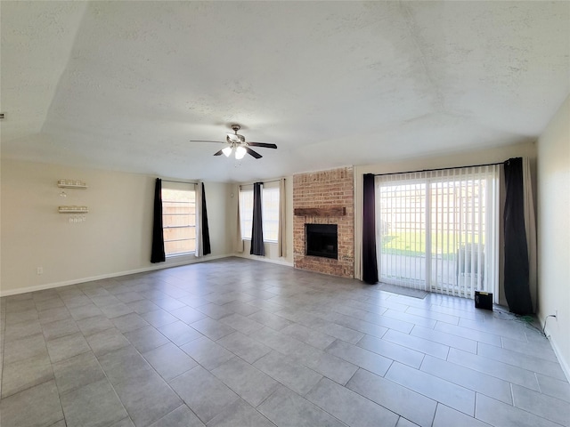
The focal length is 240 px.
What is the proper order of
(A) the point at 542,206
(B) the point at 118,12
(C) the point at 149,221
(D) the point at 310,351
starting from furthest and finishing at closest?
(C) the point at 149,221 → (A) the point at 542,206 → (D) the point at 310,351 → (B) the point at 118,12

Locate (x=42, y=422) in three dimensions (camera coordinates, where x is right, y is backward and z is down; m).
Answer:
(-1.73, -1.70, 1.49)

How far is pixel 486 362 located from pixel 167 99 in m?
4.39

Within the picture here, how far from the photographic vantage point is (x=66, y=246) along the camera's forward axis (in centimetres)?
501

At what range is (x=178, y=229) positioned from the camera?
23.0ft

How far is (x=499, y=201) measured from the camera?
369cm

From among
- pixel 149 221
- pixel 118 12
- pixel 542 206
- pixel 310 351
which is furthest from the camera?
pixel 149 221

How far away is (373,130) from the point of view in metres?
3.76

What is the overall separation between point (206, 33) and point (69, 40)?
3.53 feet

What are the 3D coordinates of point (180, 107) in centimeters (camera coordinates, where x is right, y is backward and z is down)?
(-132, -302, -134)

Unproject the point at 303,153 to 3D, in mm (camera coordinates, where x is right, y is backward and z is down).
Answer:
(389, -5090, -1282)

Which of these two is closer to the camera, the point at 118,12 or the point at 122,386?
the point at 118,12

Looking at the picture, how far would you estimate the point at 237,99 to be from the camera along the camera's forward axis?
2.80 m

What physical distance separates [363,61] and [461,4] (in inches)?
30.6

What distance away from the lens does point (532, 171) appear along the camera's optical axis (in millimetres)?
3471

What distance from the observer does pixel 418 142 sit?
3.94m

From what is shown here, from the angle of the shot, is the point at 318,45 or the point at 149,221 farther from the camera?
the point at 149,221

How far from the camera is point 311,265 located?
6055 millimetres

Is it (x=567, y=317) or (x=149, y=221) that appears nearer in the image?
(x=567, y=317)

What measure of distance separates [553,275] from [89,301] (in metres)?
6.53

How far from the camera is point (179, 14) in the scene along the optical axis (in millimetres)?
1608

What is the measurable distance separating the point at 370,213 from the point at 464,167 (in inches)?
68.9

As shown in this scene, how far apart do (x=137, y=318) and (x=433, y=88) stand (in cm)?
471
